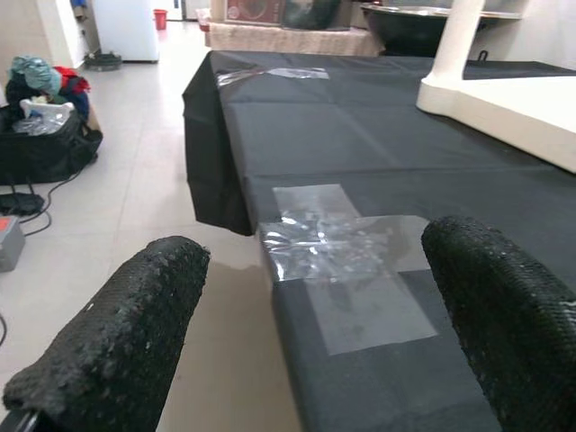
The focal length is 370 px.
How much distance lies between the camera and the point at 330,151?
0.356 metres

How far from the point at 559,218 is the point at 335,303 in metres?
0.205

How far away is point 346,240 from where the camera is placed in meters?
0.238

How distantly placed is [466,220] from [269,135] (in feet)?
1.001

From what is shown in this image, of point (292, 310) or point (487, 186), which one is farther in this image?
point (487, 186)

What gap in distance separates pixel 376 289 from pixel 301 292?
41 mm

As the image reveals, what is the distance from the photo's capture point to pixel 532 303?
0.211ft

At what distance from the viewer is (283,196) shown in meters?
0.280

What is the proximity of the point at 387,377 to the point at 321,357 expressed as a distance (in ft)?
0.095

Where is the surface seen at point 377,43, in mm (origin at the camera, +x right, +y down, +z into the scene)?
(262, -544, 1148)

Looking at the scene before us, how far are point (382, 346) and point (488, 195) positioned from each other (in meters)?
0.194

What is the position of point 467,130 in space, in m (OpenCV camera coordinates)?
(0.205, -0.103, 0.435)

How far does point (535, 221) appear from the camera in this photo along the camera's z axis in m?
0.274

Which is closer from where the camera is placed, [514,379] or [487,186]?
[514,379]

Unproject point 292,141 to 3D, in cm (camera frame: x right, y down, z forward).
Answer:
(-0.1, -7.6, 36.9)

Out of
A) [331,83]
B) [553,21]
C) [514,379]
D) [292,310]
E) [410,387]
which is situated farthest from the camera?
[553,21]

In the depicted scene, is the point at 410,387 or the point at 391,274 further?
the point at 391,274

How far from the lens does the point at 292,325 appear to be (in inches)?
7.07

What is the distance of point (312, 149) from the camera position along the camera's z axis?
355mm

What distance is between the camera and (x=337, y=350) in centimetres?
16.8

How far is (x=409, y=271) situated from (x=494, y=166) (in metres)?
0.200

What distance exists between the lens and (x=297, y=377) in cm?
16.0

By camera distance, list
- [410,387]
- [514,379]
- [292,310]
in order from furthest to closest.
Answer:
[292,310] → [410,387] → [514,379]
